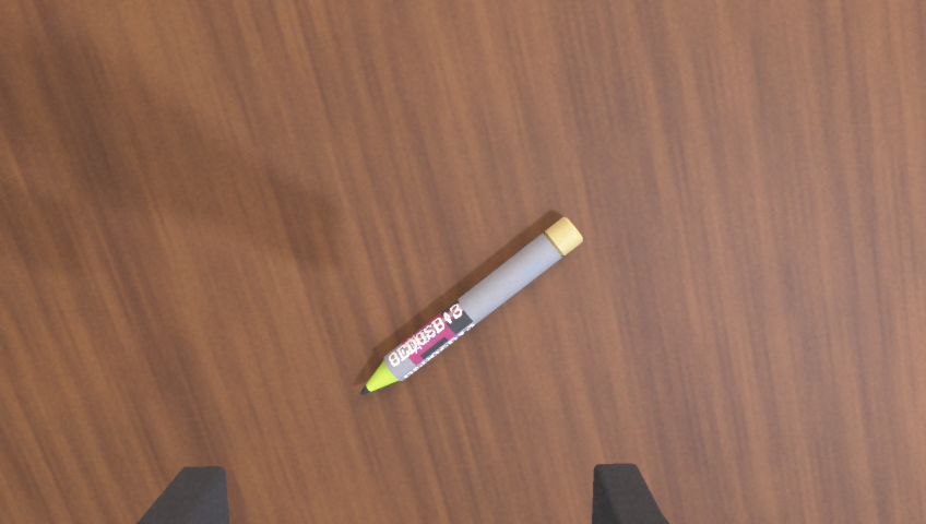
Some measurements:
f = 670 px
Q: Is the spot at pixel column 581, row 265 rightward of where the gripper currently is?
(A) Yes
(B) No
A: A
Q: What forward distance along the gripper's axis separates the fingertips from the pen?
(A) 4.1in
(B) 8.1in
(C) 2.1in
(D) 16.1in
A: A
Q: Relative to my gripper, is the pen on the left or the right?
(A) right
(B) left
A: A
Q: fingers -> the spot at pixel column 165, row 129: lateral, vertical, depth?
(A) left by 3.4in, up by 2.8in, forward by 4.3in
(B) right by 3.4in, down by 2.8in, forward by 4.3in
(C) left by 3.4in, down by 2.8in, forward by 4.3in
(D) right by 3.4in, up by 2.8in, forward by 4.3in
A: A
Q: How far ahead of the fingertips is the spot at pixel column 135, row 489, measured along the gripper's pointing direction?
(A) 6.5in
(B) 4.5in
A: B
